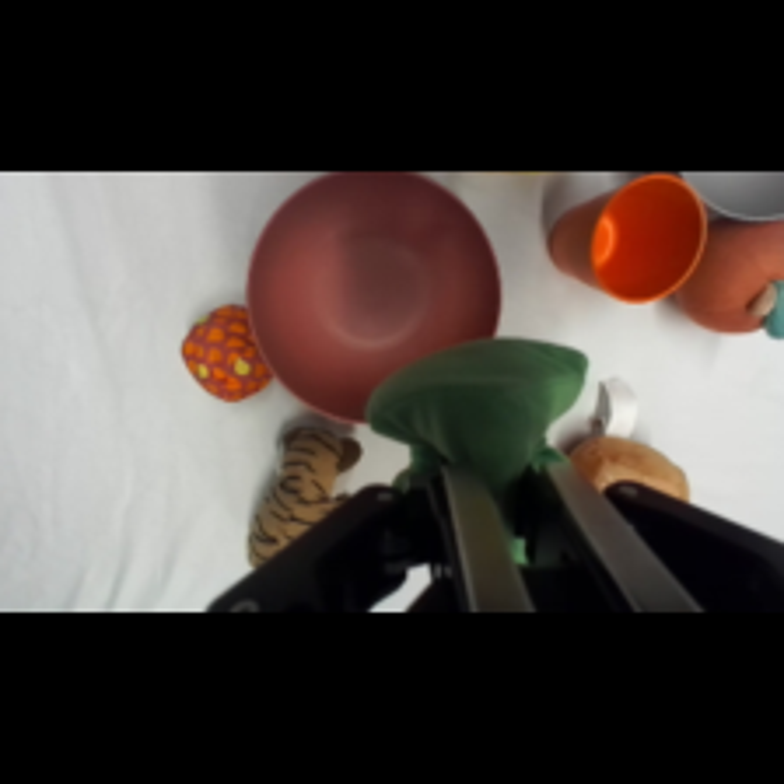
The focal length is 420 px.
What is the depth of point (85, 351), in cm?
33.6
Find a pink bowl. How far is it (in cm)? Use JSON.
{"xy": [372, 281], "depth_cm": 34.1}
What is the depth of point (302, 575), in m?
0.08
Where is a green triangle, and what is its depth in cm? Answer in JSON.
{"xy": [481, 400], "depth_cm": 12.6}
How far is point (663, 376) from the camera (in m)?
0.40
